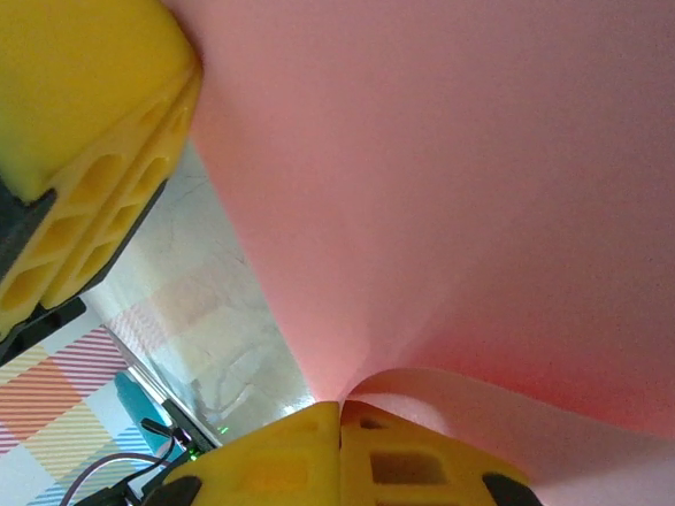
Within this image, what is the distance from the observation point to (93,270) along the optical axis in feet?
0.349

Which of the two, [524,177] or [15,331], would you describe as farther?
[15,331]

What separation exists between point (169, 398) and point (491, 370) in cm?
47.7

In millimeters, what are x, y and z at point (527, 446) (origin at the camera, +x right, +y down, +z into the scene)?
(32, 32, 75)

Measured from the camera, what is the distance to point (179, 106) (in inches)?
3.33

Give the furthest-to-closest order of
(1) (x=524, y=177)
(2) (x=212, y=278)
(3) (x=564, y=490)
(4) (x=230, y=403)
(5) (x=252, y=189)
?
(4) (x=230, y=403)
(2) (x=212, y=278)
(5) (x=252, y=189)
(3) (x=564, y=490)
(1) (x=524, y=177)

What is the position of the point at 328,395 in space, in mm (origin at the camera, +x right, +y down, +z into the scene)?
(-3, 41, 129)

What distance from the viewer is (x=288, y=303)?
0.380 ft

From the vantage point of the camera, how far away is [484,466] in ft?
0.212

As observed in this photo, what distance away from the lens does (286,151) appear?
81mm

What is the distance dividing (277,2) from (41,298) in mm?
74

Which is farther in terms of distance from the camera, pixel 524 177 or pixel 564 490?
pixel 564 490

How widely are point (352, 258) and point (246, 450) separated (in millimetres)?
37

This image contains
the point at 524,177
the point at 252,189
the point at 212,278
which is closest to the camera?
the point at 524,177

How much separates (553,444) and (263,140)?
2.79 inches

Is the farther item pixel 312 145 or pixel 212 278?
pixel 212 278

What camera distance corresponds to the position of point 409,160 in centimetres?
6.1

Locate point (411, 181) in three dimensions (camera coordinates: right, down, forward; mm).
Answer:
(10, -10, 63)

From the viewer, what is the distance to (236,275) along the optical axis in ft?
0.434

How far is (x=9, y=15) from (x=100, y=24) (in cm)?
1.2

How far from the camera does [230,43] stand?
0.076 metres

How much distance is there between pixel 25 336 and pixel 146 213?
4.2 centimetres

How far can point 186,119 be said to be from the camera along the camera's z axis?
3.66 inches
